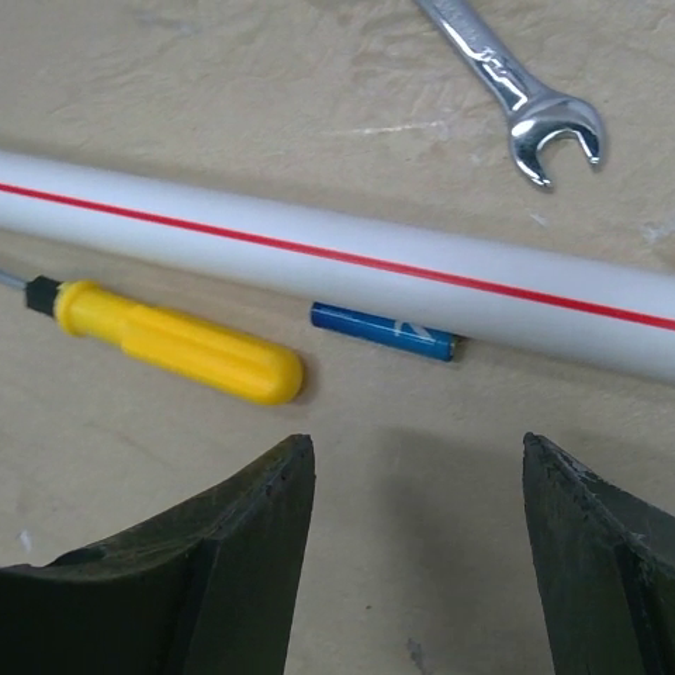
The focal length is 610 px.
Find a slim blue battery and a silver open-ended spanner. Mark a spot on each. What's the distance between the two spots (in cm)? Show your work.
Slim blue battery: at (405, 336), depth ≈ 16.8 cm
Silver open-ended spanner: at (546, 113), depth ≈ 16.3 cm
Difference in the image plane ≈ 7.1 cm
Depth difference = 16.8 - 16.3 = 0.5 cm
Straight-line distance = √(difference in the image plane² + depth difference²) = √(7.1² + 0.5²) = 7.1 cm
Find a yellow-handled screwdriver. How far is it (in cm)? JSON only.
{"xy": [248, 366], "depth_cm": 17.4}
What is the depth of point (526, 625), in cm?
16.8
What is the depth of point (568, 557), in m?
0.102
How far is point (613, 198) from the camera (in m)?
0.163
